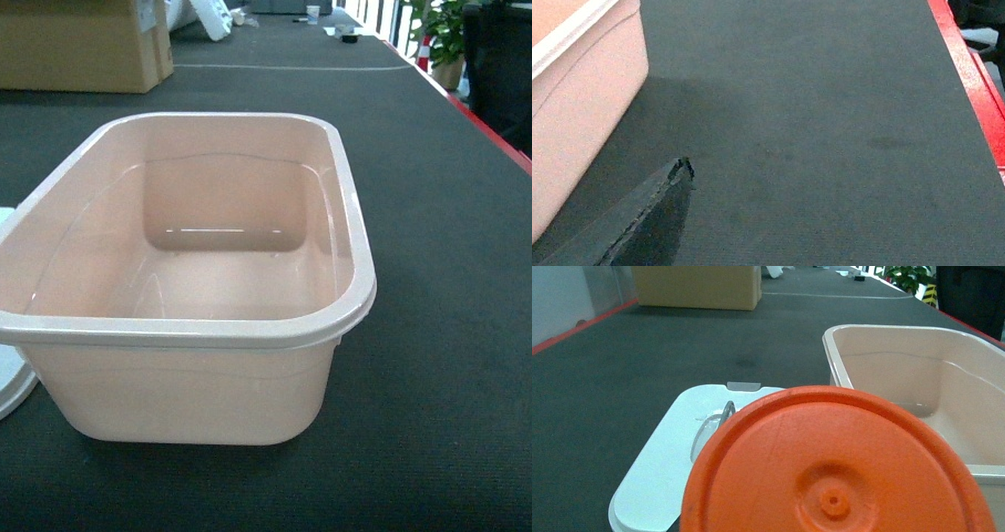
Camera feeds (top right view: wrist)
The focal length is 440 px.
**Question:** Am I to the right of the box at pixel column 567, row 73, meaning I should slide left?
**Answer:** yes

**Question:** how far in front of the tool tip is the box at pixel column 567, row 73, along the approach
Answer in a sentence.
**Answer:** To be level with the box at pixel column 567, row 73, the gripper must still advance 21.6 cm.

